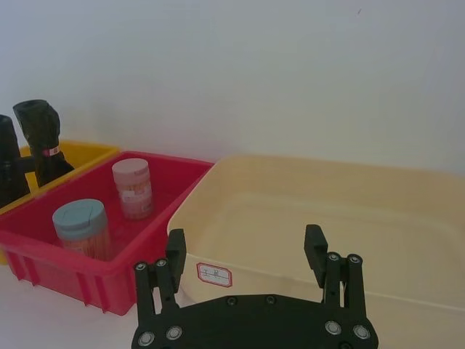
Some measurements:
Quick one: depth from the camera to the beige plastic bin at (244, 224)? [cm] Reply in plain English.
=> Somewhere near 41.7 cm.
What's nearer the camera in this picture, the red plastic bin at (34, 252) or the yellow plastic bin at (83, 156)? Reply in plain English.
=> The red plastic bin sits closer.
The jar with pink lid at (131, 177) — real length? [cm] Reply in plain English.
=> 8.9 cm.
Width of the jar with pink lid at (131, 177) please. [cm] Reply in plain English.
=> It's about 4.3 cm across.
